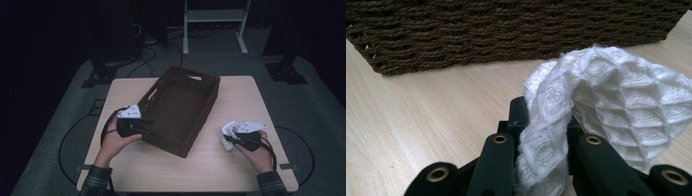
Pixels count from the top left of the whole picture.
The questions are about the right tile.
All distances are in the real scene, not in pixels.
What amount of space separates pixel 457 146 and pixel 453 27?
0.378 feet

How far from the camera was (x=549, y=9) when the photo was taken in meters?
0.181

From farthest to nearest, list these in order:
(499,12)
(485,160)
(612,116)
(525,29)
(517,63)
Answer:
1. (517,63)
2. (525,29)
3. (499,12)
4. (612,116)
5. (485,160)

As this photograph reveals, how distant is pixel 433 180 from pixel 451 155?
105 mm

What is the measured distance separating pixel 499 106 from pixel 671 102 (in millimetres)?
137

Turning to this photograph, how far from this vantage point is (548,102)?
2.83 inches

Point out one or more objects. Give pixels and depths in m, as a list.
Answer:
- white waffle-weave cloth (607, 110): 0.088 m

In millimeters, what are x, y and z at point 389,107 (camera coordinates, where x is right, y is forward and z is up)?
(-128, 174, -9)

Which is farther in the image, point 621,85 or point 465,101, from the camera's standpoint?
point 465,101

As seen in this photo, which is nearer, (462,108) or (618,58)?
(618,58)

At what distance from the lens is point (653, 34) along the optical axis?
245mm

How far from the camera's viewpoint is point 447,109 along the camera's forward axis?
17.7cm

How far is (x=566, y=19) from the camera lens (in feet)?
0.639

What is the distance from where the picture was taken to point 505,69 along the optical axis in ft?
0.700

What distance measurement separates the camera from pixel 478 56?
207 mm

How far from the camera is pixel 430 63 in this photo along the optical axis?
196mm

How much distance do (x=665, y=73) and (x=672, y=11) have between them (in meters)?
0.219

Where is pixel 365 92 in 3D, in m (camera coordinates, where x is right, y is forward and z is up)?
(-0.159, 0.182, 0.006)
